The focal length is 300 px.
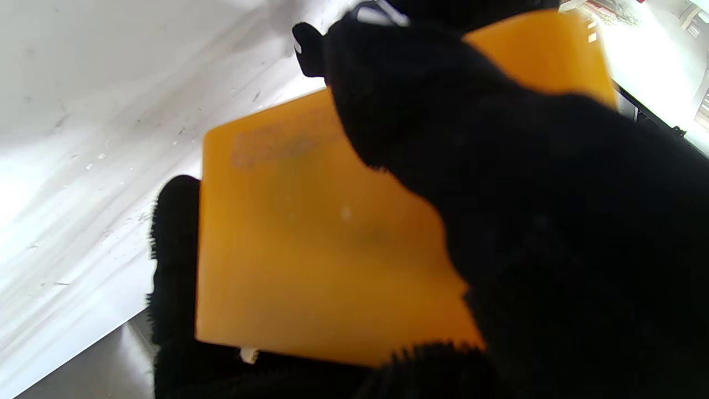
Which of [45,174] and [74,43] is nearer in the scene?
[74,43]

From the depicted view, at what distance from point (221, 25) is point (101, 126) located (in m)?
0.095

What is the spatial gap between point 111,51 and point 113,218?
149mm

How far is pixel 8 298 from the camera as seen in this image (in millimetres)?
225

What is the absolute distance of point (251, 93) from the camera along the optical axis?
0.254m

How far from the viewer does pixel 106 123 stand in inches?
7.10

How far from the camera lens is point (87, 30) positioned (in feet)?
0.458

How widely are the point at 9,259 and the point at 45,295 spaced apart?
7.5 centimetres

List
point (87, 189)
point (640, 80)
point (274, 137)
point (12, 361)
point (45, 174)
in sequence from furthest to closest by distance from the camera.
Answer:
point (640, 80), point (12, 361), point (87, 189), point (45, 174), point (274, 137)

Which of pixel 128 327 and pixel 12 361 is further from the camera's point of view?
pixel 128 327

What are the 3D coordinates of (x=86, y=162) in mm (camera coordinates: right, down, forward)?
(-169, -24, 190)

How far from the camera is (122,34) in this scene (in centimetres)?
15.1

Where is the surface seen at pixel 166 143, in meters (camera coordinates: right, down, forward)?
(-0.141, -0.043, 0.227)

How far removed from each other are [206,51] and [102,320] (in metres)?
0.361

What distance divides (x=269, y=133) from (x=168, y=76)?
5.67 inches

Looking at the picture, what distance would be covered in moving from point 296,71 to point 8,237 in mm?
235

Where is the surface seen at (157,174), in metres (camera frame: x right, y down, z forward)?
(-0.159, -0.021, 0.245)

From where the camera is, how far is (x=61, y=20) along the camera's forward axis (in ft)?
0.425

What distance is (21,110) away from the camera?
143mm

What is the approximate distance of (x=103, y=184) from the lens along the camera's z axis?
8.38 inches

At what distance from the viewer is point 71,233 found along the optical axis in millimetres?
224

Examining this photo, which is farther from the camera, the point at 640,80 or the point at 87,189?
the point at 640,80

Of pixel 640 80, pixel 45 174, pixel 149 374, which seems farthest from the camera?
pixel 640 80
